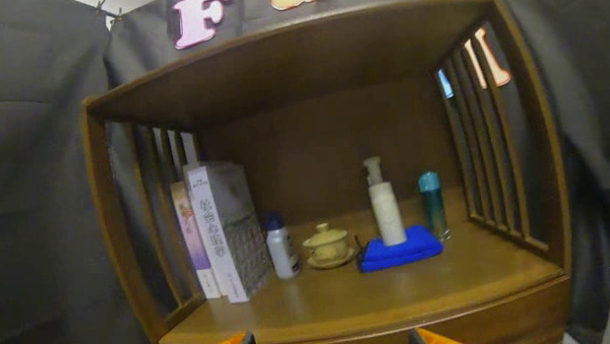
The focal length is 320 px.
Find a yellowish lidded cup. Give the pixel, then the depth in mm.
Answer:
(328, 246), 527 mm

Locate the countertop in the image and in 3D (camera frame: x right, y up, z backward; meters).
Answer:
(369,290), at (0.087, -0.184, -0.405)

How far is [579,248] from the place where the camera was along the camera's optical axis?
2.653ft

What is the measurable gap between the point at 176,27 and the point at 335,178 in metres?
1.21

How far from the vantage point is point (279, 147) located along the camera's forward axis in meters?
0.67

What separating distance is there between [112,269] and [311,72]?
87.7 centimetres

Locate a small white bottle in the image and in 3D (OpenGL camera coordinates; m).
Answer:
(282, 246), at (-0.039, -0.144, -0.531)

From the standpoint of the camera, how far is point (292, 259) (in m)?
0.54

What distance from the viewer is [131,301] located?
0.34m

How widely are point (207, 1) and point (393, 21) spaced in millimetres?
1317

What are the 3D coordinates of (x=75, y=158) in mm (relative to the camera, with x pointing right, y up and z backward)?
(-773, 73, -883)

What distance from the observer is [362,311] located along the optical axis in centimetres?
34.7

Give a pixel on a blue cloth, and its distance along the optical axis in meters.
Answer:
(400, 249), 0.487 meters

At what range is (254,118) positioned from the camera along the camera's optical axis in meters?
0.68

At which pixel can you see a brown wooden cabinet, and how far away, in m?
(330,127), 0.655 m

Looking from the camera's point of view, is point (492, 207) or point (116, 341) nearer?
point (492, 207)

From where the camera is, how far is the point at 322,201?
25.77 inches

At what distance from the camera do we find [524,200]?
0.35 meters

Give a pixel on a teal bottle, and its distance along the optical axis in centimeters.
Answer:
(433,204), 52.4 centimeters

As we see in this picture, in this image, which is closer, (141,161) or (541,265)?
(541,265)

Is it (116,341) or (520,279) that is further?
(116,341)

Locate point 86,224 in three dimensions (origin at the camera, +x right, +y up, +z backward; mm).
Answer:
(-689, -166, -827)

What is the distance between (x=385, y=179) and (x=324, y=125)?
0.18m
